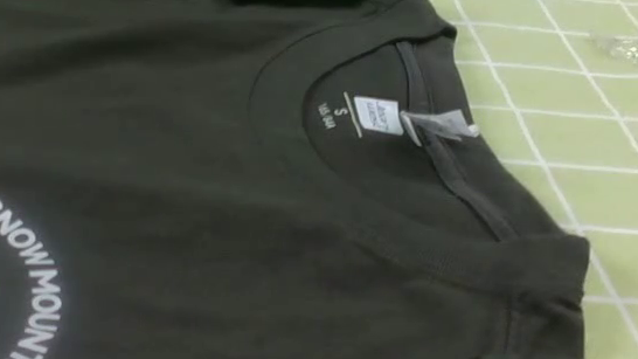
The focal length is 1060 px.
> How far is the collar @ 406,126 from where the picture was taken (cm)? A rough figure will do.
From the viewpoint of this photo, the collar @ 406,126 is 44 centimetres away.
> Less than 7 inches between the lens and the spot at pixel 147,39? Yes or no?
no
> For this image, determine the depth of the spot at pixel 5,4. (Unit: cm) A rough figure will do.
From the viewpoint of this photo, the spot at pixel 5,4 is 46 centimetres away.
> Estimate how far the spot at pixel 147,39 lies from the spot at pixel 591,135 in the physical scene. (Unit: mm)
The real-world distance between the spot at pixel 591,135 and the spot at pixel 147,39 is approximately 198 millimetres.
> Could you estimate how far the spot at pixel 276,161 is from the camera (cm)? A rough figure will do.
The distance between the lens and the spot at pixel 276,161 is 40 centimetres.
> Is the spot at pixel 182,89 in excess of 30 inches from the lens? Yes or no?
no
